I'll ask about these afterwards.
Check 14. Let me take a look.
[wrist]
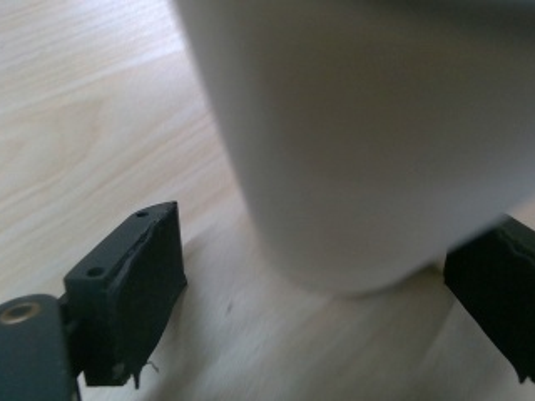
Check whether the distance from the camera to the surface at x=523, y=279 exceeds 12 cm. No
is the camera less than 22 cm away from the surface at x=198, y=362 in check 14 Yes
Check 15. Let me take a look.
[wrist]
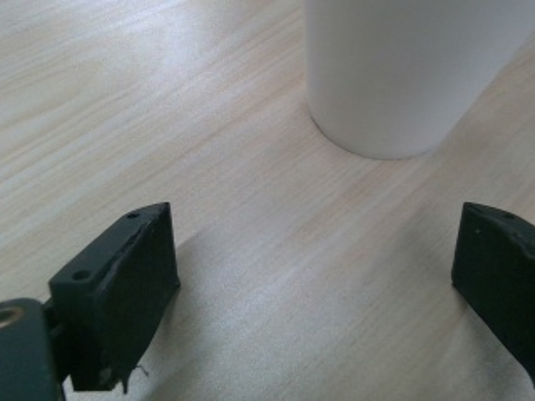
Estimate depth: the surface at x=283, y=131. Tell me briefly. The camera is 13.9 cm from the surface at x=283, y=131.
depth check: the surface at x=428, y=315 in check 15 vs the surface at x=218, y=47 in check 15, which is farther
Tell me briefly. The surface at x=218, y=47 in check 15 lies farther out.
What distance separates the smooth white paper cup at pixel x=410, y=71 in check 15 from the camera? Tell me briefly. Around 9.2 cm.
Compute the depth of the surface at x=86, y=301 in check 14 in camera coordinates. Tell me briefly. Estimated at 6.2 cm.
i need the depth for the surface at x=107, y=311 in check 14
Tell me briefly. Estimated at 6.3 cm.
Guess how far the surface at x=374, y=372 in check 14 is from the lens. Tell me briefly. Approximately 9.5 cm.
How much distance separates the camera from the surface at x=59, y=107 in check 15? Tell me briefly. I'd say 14.7 cm.
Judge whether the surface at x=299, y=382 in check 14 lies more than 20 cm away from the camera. No
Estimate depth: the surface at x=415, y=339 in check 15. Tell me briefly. The camera is 9.9 cm from the surface at x=415, y=339 in check 15.
